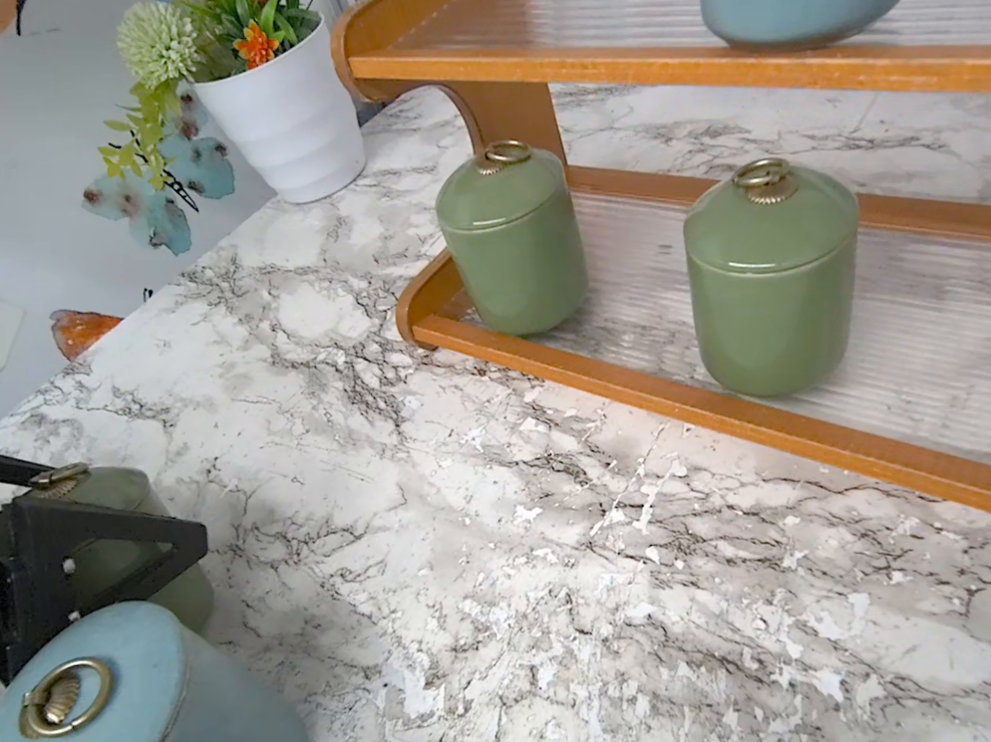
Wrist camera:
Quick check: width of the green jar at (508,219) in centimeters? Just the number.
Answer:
7.0
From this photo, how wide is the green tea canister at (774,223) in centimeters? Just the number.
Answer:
6.9
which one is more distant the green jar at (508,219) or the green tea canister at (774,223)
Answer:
green jar
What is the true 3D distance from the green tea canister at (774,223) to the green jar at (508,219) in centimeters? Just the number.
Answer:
13.9
